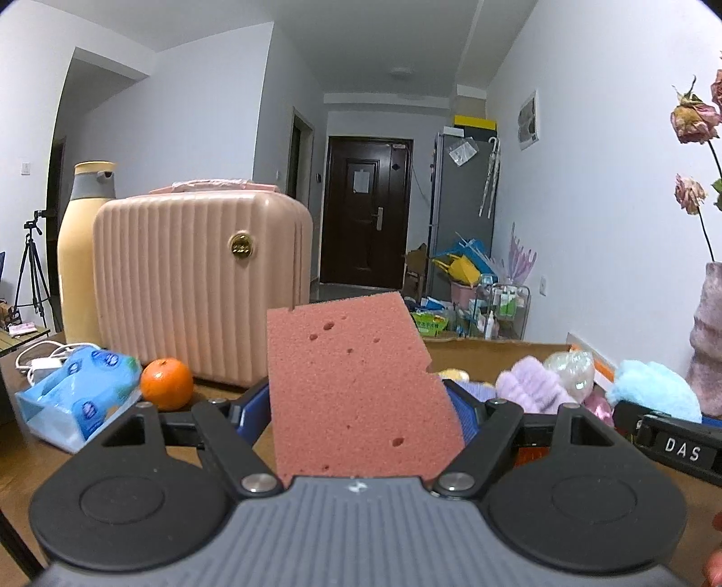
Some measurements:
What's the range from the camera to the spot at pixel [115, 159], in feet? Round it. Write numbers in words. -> eight feet
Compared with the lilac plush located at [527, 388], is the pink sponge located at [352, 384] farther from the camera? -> no
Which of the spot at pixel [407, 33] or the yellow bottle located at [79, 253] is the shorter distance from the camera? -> the yellow bottle located at [79, 253]
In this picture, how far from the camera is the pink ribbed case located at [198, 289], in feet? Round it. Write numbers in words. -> one foot
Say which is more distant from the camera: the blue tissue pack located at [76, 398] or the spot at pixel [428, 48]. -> the spot at pixel [428, 48]
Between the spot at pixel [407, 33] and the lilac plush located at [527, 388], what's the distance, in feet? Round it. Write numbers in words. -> ten feet
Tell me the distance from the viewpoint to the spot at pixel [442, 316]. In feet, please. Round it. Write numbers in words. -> nine feet
